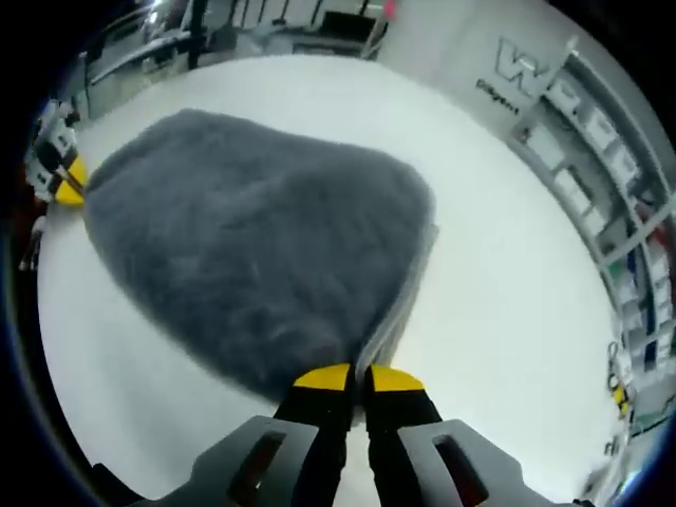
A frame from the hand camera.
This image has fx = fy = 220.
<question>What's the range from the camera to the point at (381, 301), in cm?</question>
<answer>12.7 cm from the camera.</answer>
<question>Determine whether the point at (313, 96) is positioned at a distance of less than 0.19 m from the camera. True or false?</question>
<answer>False.</answer>
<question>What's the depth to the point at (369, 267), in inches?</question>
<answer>Around 5.3 in.</answer>
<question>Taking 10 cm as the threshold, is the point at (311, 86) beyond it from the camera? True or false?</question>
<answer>True.</answer>
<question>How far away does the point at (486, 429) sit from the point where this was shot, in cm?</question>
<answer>Estimated at 12.5 cm.</answer>
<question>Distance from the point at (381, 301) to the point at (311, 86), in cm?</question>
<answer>I get 43.0 cm.</answer>
